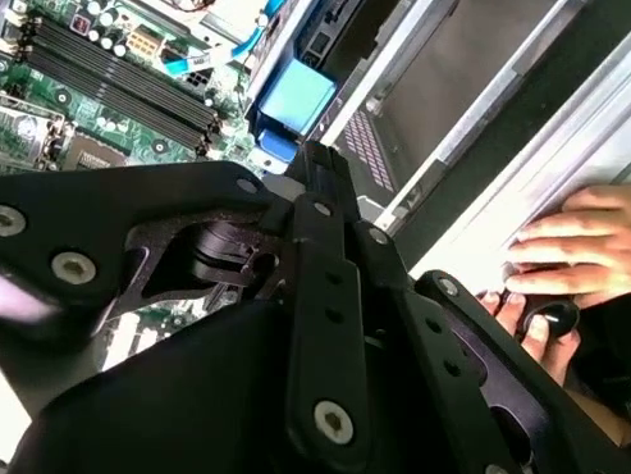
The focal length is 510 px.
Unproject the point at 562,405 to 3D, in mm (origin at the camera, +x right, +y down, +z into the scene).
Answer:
(48, 33, 103)

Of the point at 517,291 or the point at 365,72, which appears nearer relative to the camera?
the point at 365,72

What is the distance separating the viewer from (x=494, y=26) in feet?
0.841

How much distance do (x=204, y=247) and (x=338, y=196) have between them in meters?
0.045

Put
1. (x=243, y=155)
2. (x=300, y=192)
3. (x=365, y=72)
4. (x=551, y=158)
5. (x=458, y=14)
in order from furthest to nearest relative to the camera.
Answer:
(x=551, y=158) > (x=243, y=155) > (x=458, y=14) > (x=365, y=72) > (x=300, y=192)

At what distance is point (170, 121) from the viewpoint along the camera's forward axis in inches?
13.71

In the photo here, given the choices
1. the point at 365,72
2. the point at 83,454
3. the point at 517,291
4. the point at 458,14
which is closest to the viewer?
the point at 83,454

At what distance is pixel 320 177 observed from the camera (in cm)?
14.4

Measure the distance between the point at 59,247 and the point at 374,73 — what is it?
16.3 centimetres

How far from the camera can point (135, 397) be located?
63mm

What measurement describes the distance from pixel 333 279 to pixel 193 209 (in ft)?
0.100

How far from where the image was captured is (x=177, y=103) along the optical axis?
0.342 m

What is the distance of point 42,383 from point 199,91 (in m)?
0.302

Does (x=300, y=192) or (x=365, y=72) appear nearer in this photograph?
(x=300, y=192)

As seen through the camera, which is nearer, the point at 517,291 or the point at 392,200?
the point at 392,200

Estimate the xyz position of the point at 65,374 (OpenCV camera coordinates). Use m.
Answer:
(-0.035, 0.019, 0.070)

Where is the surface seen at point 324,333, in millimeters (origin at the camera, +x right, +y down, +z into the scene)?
(1, 15, 80)

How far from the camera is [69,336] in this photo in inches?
2.73

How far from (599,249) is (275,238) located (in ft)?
1.219

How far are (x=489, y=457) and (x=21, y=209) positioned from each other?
7.8 centimetres

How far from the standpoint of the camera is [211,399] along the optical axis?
69 mm

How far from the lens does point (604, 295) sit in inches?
16.80

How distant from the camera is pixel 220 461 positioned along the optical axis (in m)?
0.063
